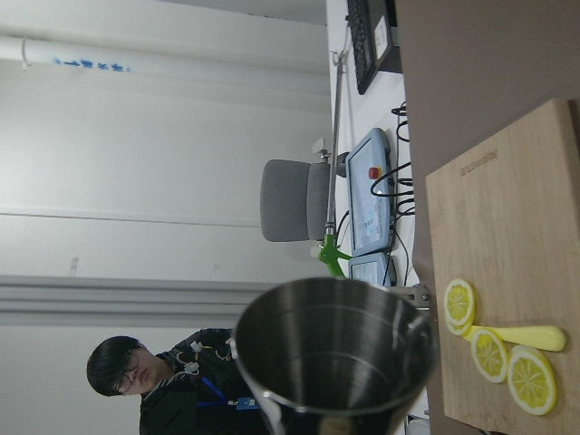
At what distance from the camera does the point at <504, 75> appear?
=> 1.6 ft
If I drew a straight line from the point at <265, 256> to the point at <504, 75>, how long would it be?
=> 7.2 ft
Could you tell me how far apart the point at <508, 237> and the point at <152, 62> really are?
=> 7.9 ft
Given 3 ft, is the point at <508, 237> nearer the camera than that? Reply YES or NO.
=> YES
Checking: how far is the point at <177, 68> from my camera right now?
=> 8.1 ft
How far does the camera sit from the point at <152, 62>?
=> 8.0 ft
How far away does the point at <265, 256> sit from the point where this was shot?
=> 8.5 ft
